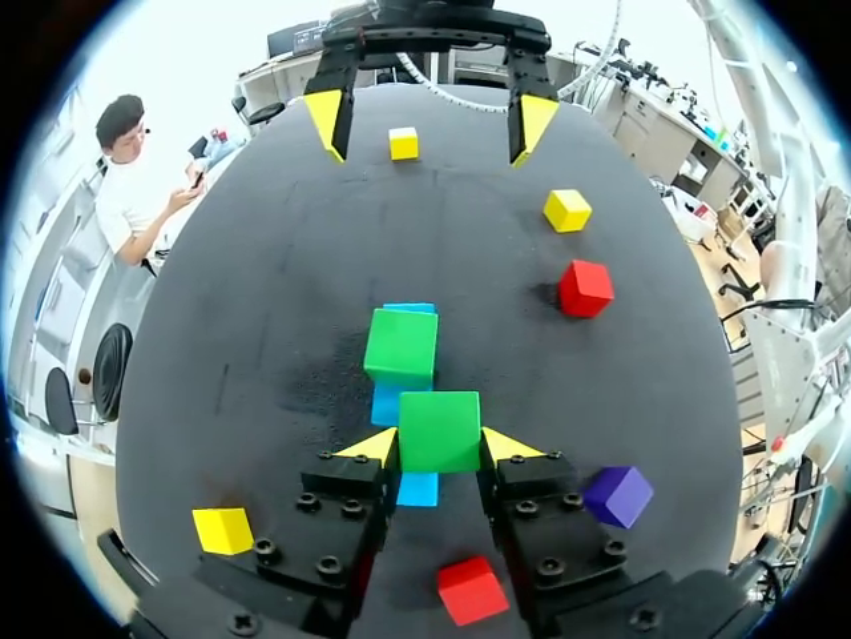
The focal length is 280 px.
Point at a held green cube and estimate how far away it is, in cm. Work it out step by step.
Position in the image: (439, 429)
Edges: (397, 437), (482, 428)
Apparent size = √((482 − 397)² + (437 − 428)²) = 85 px
Real size ≈ 3.2 cm
Depth = focal length × real size ÷ apparent size = 280 × 3.2 ÷ 85 = 10.5 cm
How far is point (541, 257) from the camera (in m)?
0.22
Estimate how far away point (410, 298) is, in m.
0.20
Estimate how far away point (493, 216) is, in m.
0.24
